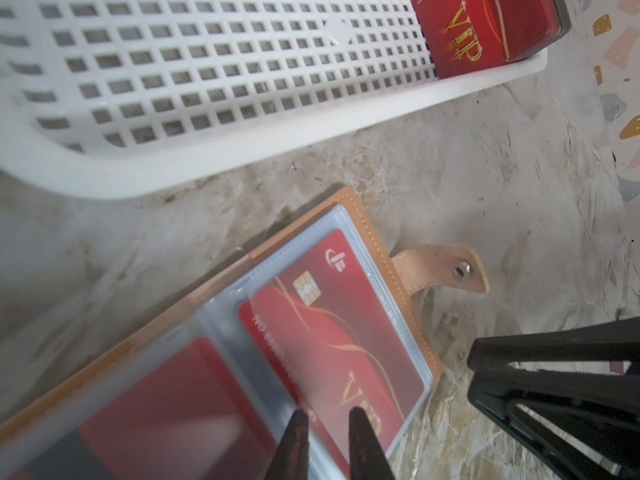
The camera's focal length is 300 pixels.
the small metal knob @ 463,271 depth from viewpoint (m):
0.126
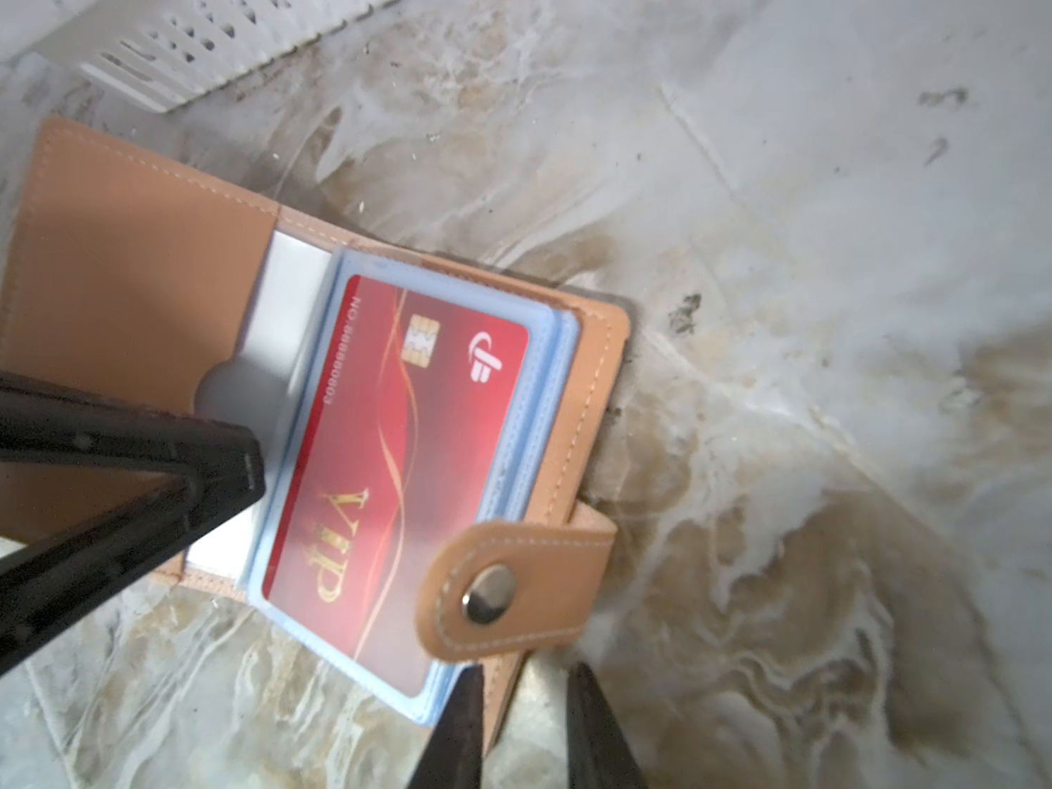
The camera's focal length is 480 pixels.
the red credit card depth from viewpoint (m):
0.111
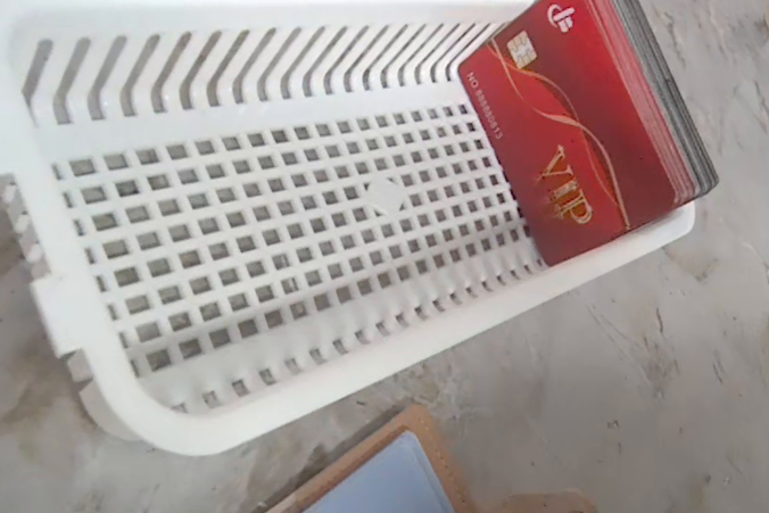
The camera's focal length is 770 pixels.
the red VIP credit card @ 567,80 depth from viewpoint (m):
0.288
